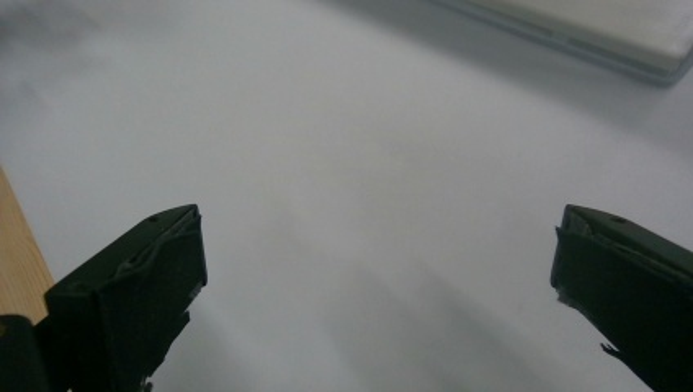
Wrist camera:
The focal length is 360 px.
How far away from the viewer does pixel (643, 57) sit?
Pixel (643, 57) sits about 17.8 centimeters away.

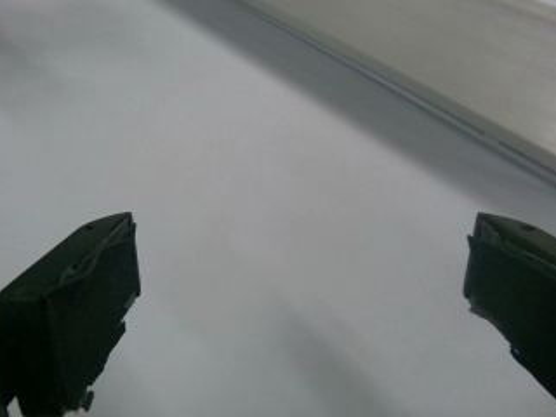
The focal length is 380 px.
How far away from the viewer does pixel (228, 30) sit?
Pixel (228, 30) sits about 29.3 centimeters away.

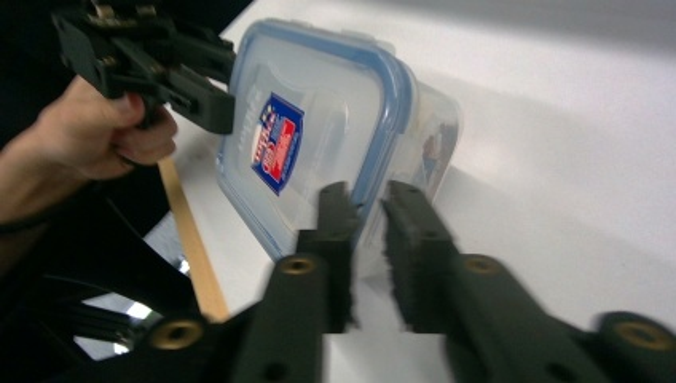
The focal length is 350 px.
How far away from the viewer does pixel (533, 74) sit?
Pixel (533, 74) sits about 17.0 centimeters away.

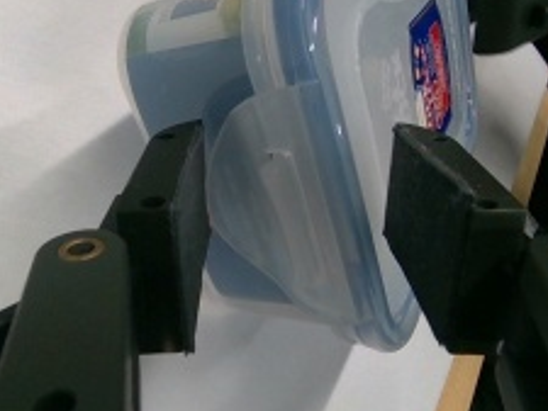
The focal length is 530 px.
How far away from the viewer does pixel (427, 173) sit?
Pixel (427, 173) sits about 8.9 centimeters away.

